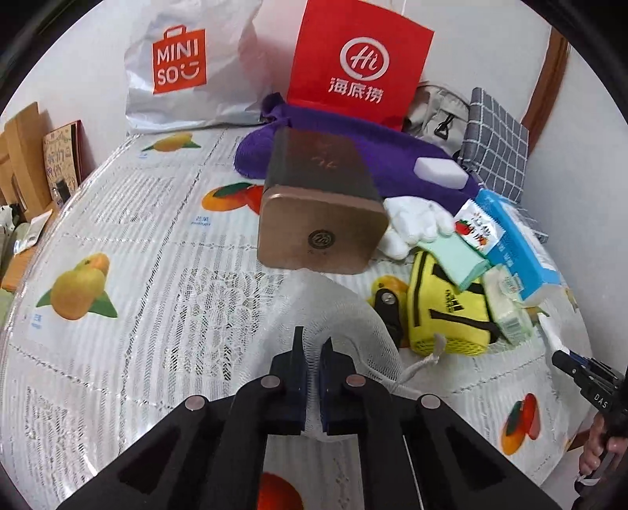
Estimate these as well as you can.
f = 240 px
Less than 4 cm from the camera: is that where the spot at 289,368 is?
no
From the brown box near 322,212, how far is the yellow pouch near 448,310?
12.0 cm
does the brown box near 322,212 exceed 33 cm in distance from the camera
no
